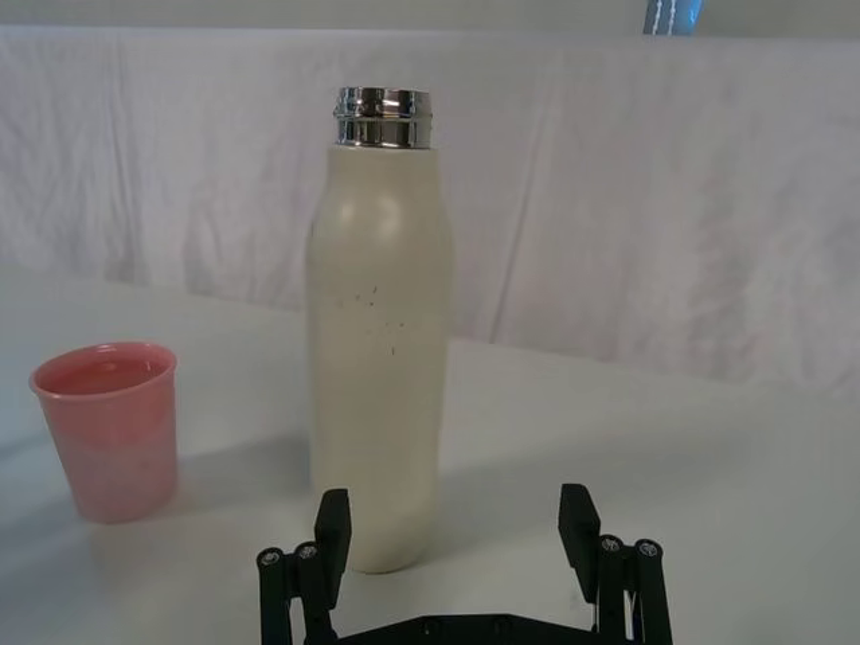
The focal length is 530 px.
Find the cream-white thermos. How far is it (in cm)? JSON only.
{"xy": [378, 343], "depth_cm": 22.0}
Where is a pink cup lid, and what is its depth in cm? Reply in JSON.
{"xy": [109, 426], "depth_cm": 26.1}
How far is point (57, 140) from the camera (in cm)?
71.5
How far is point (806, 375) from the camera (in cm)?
55.0
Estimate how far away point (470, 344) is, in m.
0.56
